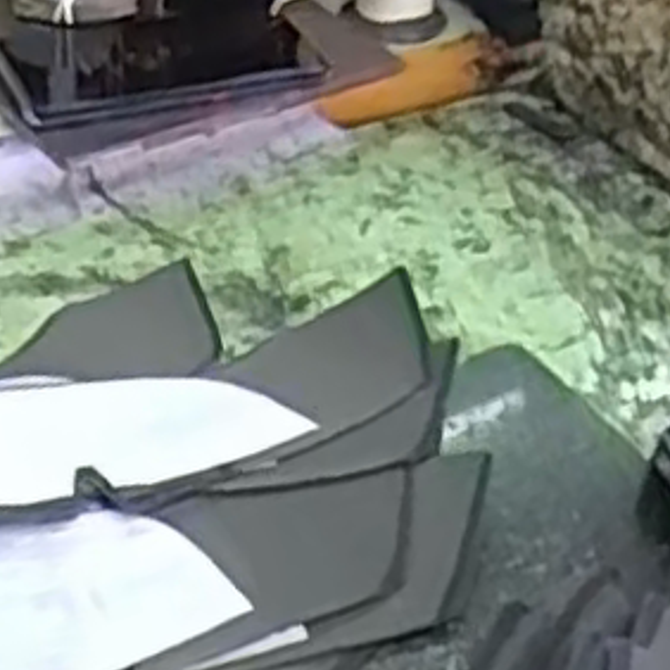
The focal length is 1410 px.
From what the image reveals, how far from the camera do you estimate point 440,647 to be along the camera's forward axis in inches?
17.76

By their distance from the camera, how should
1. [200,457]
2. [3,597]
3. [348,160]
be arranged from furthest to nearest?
[348,160]
[200,457]
[3,597]

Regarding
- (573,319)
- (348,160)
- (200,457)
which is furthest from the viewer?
(348,160)

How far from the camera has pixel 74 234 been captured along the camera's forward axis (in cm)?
65.5

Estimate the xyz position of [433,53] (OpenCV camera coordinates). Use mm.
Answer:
(55, -157, 783)

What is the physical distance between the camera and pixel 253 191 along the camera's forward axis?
69.8 cm

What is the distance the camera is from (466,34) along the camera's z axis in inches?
31.59

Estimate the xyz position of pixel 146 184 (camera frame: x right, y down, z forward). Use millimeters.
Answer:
(-94, -75, 696)

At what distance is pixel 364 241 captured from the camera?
684 mm

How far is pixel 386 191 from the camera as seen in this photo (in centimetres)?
71.7

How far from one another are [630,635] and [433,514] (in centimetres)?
8.5

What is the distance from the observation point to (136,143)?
67.0cm

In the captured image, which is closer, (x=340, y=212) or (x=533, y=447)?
(x=533, y=447)

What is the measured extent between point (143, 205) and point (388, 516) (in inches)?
10.47

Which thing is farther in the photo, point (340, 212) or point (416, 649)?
point (340, 212)

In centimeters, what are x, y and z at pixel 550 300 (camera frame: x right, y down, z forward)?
(10.0, -1.6, 65.8)

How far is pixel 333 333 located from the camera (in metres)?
0.545

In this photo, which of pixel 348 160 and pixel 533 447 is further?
pixel 348 160

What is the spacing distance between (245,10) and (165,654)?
424mm

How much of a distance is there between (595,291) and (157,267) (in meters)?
0.206

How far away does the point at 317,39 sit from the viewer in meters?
0.784

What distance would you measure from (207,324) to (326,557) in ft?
0.552

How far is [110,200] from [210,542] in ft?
0.883
